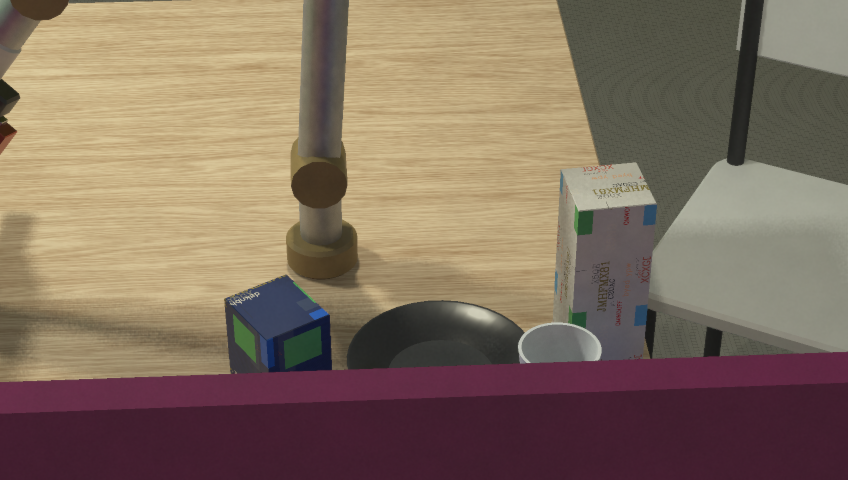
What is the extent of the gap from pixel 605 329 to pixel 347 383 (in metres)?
0.928

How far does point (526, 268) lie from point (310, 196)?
0.243 metres

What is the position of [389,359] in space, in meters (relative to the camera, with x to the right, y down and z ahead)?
(-0.033, 0.115, 1.646)

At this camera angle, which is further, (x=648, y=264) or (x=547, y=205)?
(x=547, y=205)

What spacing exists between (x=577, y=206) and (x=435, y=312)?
225 mm

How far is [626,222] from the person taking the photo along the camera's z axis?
5.053ft

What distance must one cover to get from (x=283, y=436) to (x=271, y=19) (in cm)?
158.0

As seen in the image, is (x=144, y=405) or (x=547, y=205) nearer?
(x=144, y=405)

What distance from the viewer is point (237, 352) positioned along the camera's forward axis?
5.127ft

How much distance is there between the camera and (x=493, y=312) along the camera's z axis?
5.501 feet

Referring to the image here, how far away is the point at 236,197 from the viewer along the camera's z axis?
1888 millimetres

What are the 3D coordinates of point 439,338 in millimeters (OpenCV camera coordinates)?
(15, 97, 1673)

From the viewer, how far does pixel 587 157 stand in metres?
1.955

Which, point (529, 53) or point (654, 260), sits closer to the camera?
point (529, 53)

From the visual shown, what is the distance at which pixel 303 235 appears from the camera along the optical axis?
1.756 meters

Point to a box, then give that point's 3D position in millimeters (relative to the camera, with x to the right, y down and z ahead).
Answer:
(605, 255), at (166, 14, 1558)

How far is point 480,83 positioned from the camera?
209.4 cm

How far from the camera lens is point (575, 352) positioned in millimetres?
1555
